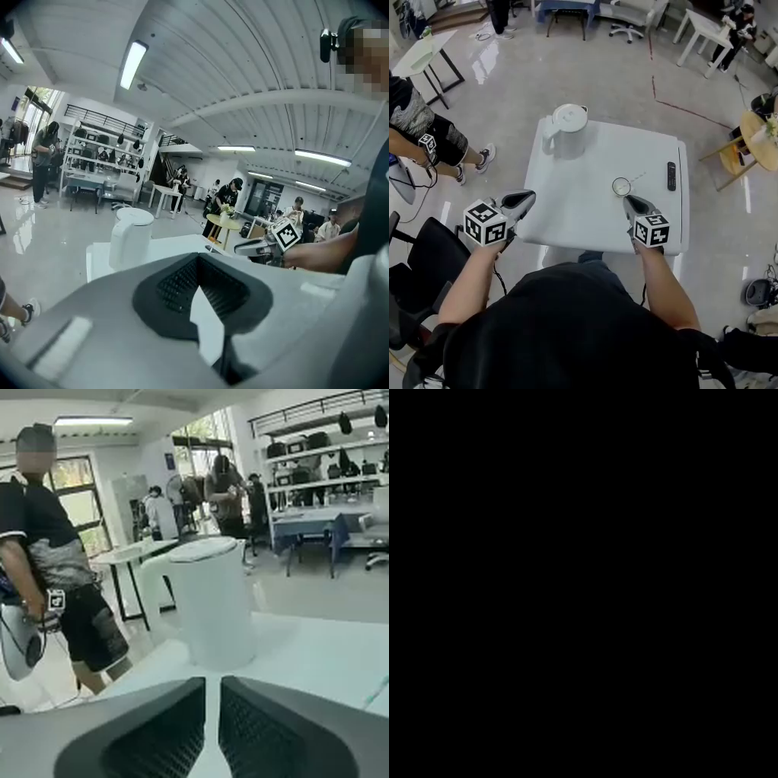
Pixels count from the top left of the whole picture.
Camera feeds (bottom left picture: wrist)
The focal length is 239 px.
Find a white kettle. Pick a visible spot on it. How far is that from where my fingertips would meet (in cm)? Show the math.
Where the fingertips would meet: at (202, 678), depth ≈ 10.7 cm
White kettle: at (214, 590), depth ≈ 40.6 cm
Ahead = object depth − fingertip depth = 40.6 − 10.7 = 29.9 cm
Right of the fingertips ≈ 0.1 cm
Down from the fingertips ≈ -1.0 cm
Straight-line distance = √(ahead² + right² + down²) = √(29.9² + 0.1² + (-1.0)²) = 29.9 cm
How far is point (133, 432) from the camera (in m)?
4.79
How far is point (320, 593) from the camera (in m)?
2.21
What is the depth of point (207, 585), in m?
0.40
